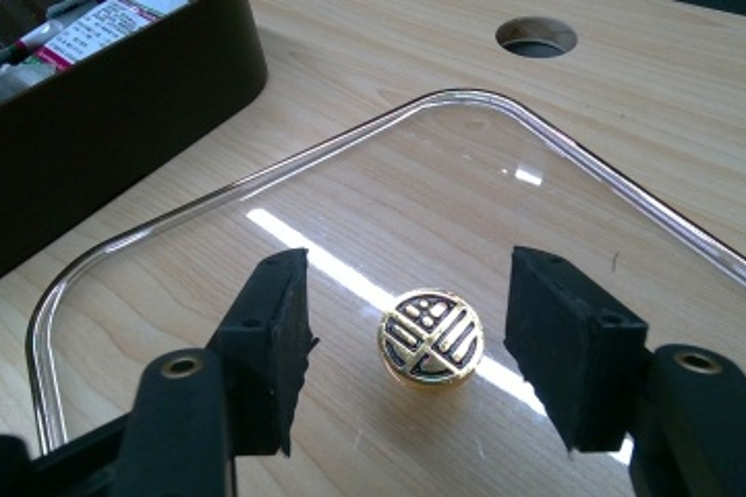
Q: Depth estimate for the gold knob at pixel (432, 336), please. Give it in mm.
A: ~138 mm
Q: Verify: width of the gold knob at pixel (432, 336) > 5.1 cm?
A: no
